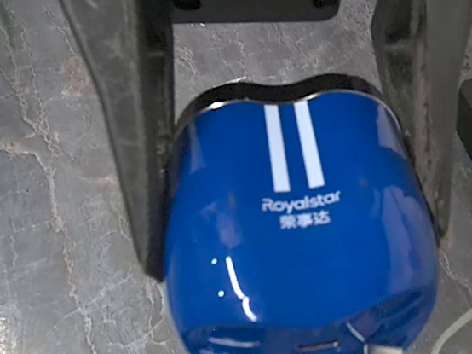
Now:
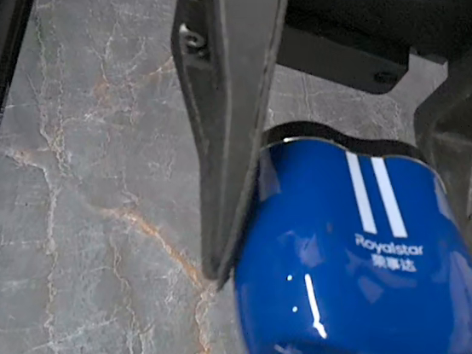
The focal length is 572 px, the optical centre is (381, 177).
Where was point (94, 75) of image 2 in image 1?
[61, 51]
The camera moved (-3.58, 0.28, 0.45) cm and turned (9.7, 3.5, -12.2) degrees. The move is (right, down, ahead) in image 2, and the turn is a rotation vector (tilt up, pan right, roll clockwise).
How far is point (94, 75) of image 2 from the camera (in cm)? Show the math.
Same point in image 1: (61, 51)
Lens distortion: small, but non-square pixels can throw off triangulation
Depth ≈ 40.6 cm
